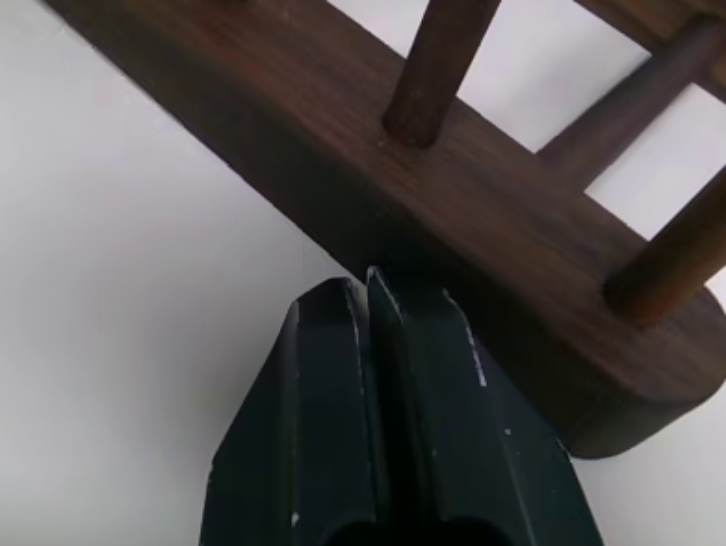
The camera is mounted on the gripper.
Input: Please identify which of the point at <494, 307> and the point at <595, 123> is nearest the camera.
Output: The point at <494, 307>
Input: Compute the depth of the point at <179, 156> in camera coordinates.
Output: About 11 cm
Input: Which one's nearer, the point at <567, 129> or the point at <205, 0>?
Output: The point at <205, 0>
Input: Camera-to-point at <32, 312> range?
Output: About 10 cm
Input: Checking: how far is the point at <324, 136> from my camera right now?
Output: About 10 cm
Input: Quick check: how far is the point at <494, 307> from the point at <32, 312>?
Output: About 6 cm
